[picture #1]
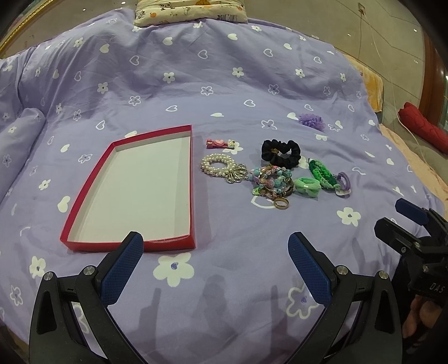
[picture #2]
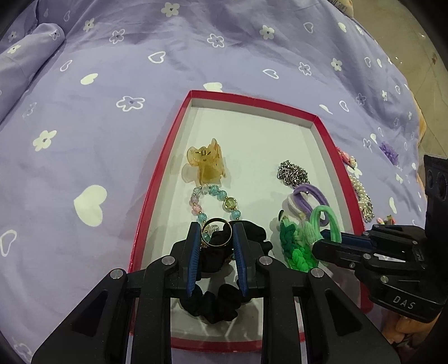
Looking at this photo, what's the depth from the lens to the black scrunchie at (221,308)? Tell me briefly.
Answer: Looks like 3.7 inches.
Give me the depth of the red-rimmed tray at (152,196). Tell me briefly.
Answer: 5.3 inches.
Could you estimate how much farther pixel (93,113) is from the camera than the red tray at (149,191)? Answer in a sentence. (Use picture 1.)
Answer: Depth difference is 6.9 inches.
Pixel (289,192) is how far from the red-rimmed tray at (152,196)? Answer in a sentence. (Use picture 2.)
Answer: It comes to 5.5 inches.
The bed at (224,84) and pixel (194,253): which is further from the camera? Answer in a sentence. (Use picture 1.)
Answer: It's the bed at (224,84).
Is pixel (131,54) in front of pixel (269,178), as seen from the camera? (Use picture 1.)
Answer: no
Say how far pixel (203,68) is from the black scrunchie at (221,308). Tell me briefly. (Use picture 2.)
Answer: About 14.1 inches, straight-line.
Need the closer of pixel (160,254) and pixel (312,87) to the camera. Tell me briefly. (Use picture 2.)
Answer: Going with pixel (160,254).
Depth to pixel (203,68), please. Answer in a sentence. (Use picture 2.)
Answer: It's roughly 10.9 inches from the lens.
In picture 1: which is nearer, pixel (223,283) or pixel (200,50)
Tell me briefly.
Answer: Pixel (223,283), I think.
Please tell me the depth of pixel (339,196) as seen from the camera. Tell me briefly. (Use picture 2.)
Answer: Looks like 6.9 inches.
